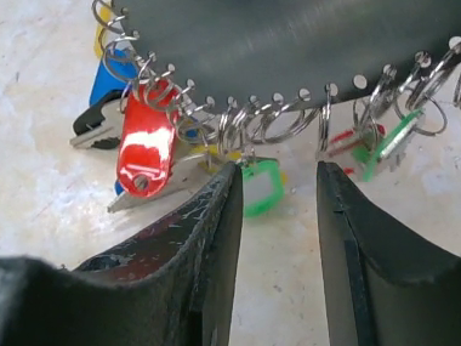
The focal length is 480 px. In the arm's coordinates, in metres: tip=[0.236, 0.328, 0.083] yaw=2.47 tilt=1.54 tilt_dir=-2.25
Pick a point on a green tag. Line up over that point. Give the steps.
Green tag: pixel (272, 188)
Going straight down, the gripper lands at: (262, 258)
Offset right in the image ≈ 0.001 m
Offset up in the image ≈ 0.024 m
Image right, in the arm's axes = (cos(yaw), sin(yaw)) = (cos(2.47), sin(2.47)) = (-0.783, 0.622)
Image up, in the arm's axes = (-sin(yaw), cos(yaw)) = (-0.622, -0.783)
Move = offset right * image right + offset up * image up = 0.001 * (-0.783, 0.622) + 0.024 * (-0.622, -0.783) = (-0.016, -0.018) m
New position = tip + move = (0.236, 0.328) + (-0.016, -0.018) = (0.220, 0.310) m
Length of the move = sqrt((-0.016)^2 + (-0.018)^2) = 0.024 m
Already lined up (within 0.02 m)? 0.024 >= 0.02, so no
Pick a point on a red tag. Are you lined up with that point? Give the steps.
Red tag: pixel (147, 143)
Going straight down, the gripper lands at: (262, 258)
Offset right in the image ≈ -0.049 m
Offset up in the image ≈ 0.025 m
Image right, in the arm's axes = (cos(yaw), sin(yaw)) = (cos(2.47), sin(2.47)) = (-0.783, 0.622)
Image up, in the arm's axes = (-sin(yaw), cos(yaw)) = (-0.622, -0.783)
Move = offset right * image right + offset up * image up = -0.049 * (-0.783, 0.622) + 0.025 * (-0.622, -0.783) = (0.023, -0.050) m
New position = tip + move = (0.236, 0.328) + (0.023, -0.050) = (0.259, 0.278) m
Length of the move = sqrt(0.023^2 + (-0.050)^2) = 0.055 m
Lined up (within 0.02 m)? 0.055 >= 0.02, so no
